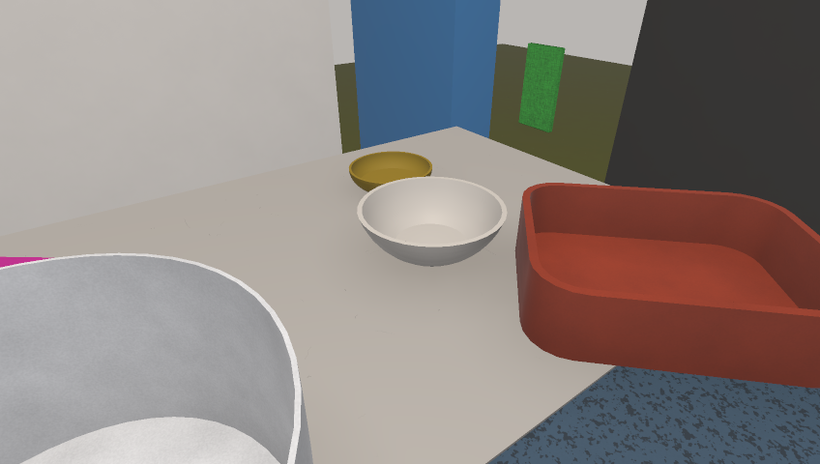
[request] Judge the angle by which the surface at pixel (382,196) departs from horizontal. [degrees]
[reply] 67°
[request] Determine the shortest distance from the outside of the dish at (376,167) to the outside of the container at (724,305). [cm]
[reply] 9.3 centimeters
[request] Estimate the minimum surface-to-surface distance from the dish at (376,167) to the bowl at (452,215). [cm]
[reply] 2.4 centimeters
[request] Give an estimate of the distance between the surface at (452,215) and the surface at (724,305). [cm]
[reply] 16.9 centimeters
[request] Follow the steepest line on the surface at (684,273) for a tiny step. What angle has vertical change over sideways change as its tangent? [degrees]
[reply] 0°
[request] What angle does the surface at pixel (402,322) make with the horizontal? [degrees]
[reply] 0°
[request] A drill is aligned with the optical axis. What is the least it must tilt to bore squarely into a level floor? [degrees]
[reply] 59°
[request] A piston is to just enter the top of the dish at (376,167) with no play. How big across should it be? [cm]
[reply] 6.5 centimeters
